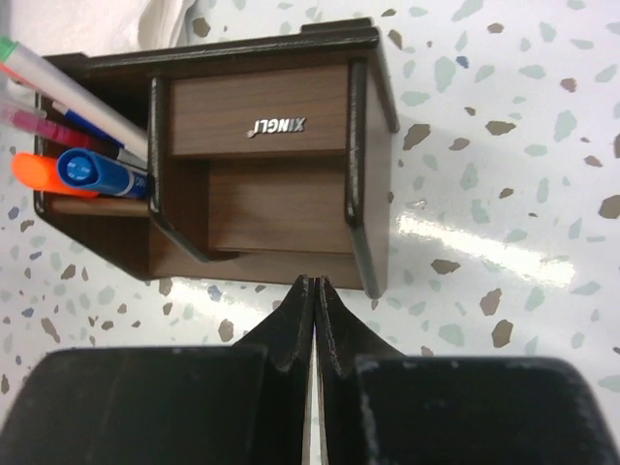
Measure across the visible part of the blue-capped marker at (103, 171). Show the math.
True span: about 1.3 cm
Opposite edges: (99, 191), (106, 158)
Span in the image = sqrt((106 - 99)^2 + (191 - 158)^2) = 34 px
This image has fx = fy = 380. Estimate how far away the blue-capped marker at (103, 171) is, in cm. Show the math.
Distance = focal length * true span / span in the image = 380 * 1.3 / 34 = 14.5 cm
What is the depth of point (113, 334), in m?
0.352
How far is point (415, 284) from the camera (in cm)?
28.4
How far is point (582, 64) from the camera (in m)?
0.260
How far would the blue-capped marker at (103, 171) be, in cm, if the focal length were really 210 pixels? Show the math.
Distance = focal length * true span / span in the image = 210 * 1.3 / 34 = 8.0 cm
